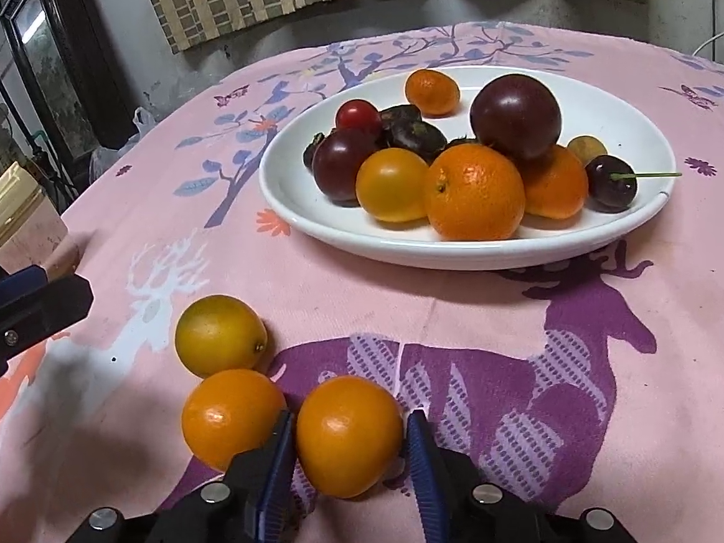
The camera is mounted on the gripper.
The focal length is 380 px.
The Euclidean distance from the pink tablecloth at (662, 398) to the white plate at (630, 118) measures 19.8 cm.
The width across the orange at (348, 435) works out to 3.3 cm.
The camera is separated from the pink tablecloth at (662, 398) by 10.4 cm.
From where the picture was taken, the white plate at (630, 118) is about 18.1 cm away.
